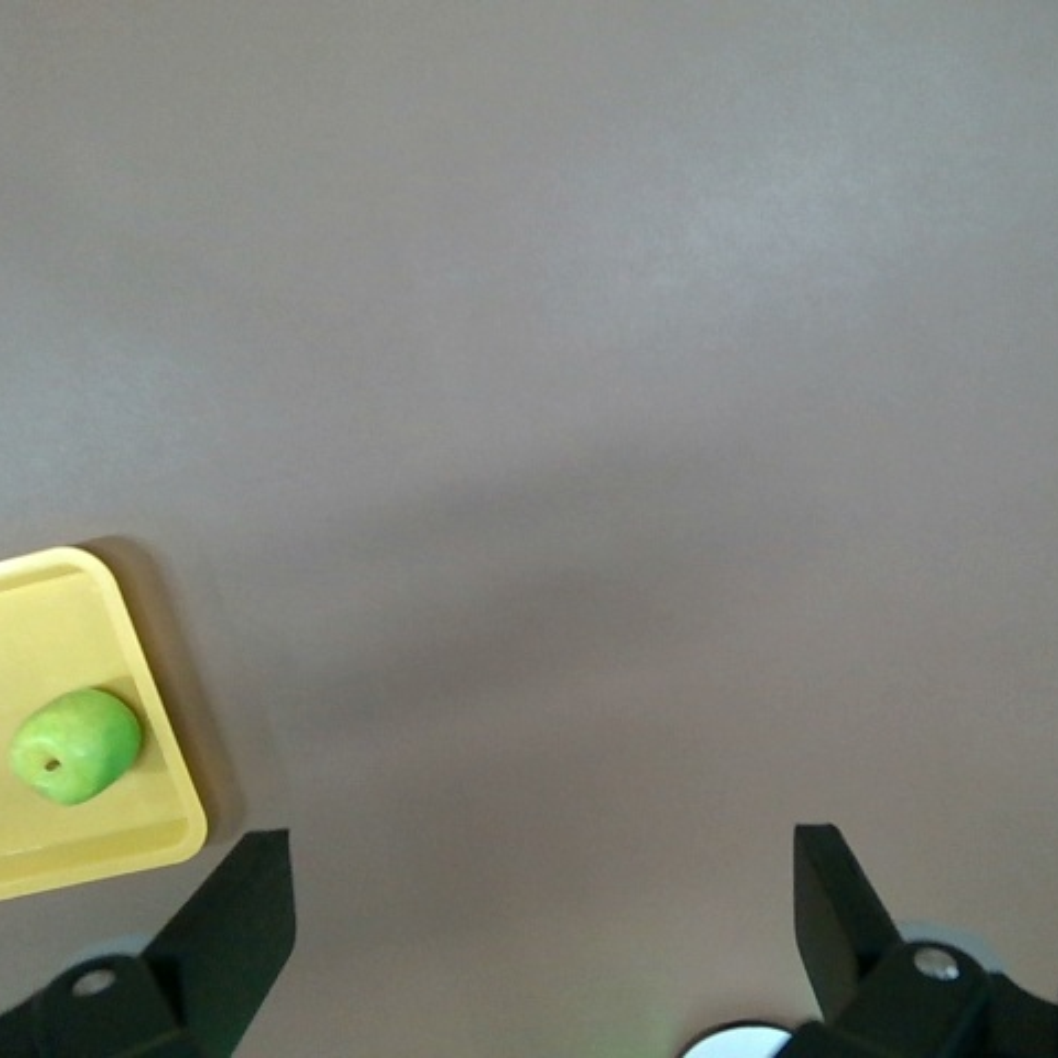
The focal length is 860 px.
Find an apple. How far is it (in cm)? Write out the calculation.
Pixel: (78, 743)
Opposite edges: (40, 709), (112, 781)
Apparent span = √((112 − 40)² + (781 − 709)²) = 102 px
Real span ≈ 7.3 cm
Depth = focal length × real span ÷ apparent span = 860 × 7.3 ÷ 102 = 61.5 cm
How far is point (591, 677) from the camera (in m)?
0.65
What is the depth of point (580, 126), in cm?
56.0
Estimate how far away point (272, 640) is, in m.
0.65
